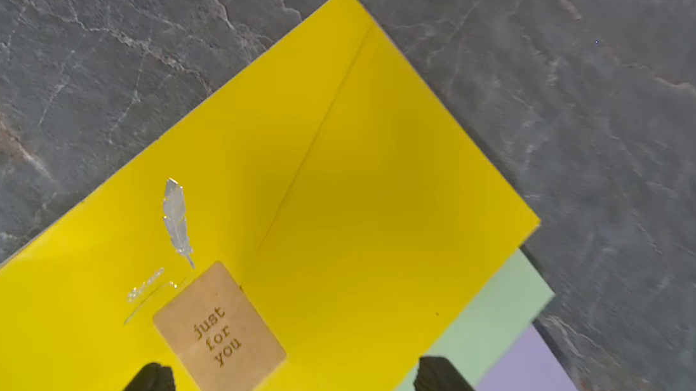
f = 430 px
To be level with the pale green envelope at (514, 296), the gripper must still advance 6 cm.
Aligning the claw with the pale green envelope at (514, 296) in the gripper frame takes 8 cm right and 3 cm down.
